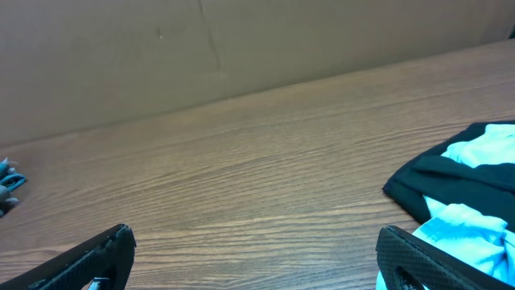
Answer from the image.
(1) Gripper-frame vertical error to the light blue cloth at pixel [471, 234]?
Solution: Down: 8.1 centimeters.
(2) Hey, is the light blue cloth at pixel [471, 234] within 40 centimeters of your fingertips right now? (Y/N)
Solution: Y.
